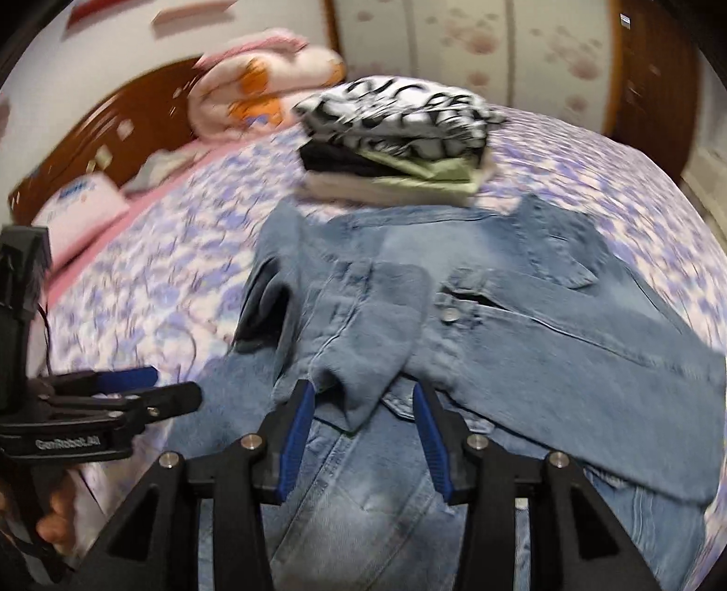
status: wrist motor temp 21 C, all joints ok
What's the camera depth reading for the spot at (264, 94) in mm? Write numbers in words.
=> eight hundred sixty-one millimetres
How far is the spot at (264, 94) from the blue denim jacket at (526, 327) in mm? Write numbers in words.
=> one thousand one hundred fifty-eight millimetres
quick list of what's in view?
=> A denim garment, a stack of folded fabrics, a floral bed cover, a rolled-up blanket, a pink pillow, a wooden headboard and black grippers with blue tips.
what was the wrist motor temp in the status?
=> The wrist motor temp was 21 C.
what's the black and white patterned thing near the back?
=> It's a folded piece of fabric on top of a stack of folded cloth.
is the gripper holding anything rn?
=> No, nothing between the jaws.
